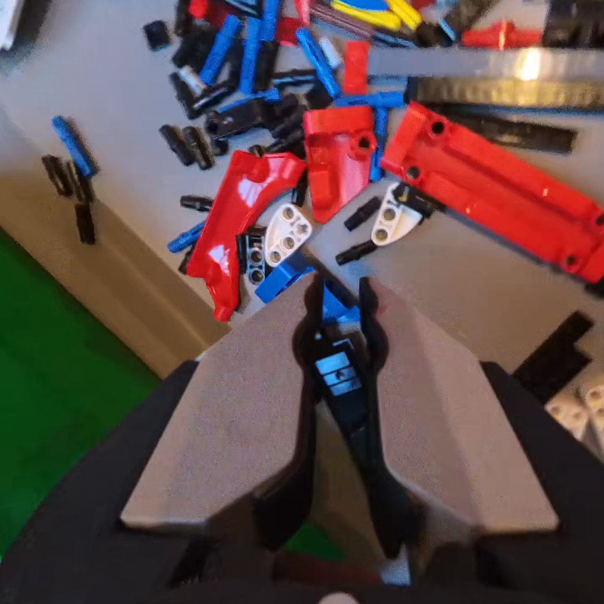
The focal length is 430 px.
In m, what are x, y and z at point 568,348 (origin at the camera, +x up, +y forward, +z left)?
(-0.018, 0.154, -0.103)

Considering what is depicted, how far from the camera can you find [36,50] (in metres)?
0.19

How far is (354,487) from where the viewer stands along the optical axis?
201 mm

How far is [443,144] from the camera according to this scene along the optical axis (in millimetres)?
148

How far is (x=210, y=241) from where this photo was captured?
0.18 metres

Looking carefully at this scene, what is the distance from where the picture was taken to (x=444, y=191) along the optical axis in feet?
0.49

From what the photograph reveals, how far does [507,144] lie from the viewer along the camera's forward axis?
0.15 meters

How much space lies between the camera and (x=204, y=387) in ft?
0.30

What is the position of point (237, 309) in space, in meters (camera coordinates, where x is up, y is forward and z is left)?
(-0.003, 0.192, 0.026)

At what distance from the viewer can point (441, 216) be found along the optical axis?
6.28 inches

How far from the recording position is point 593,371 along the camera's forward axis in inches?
6.19

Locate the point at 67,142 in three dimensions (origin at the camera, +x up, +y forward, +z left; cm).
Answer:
(6.4, 18.6, 9.1)

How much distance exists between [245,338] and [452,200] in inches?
3.59
